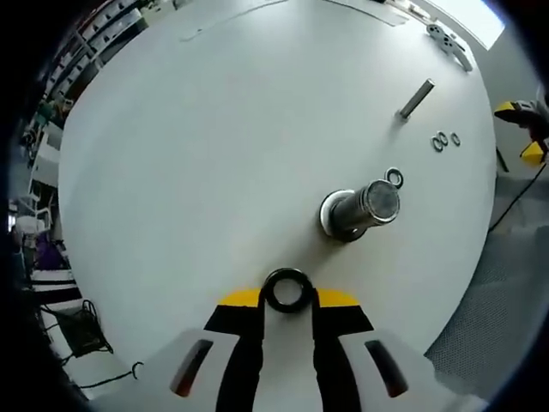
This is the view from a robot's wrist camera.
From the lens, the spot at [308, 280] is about 12 cm away.
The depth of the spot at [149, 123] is 15 cm.
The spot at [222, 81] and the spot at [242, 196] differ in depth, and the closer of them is the spot at [242, 196].
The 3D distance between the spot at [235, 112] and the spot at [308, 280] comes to 16 cm.
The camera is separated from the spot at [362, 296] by 12 cm.
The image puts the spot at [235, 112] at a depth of 15 cm.
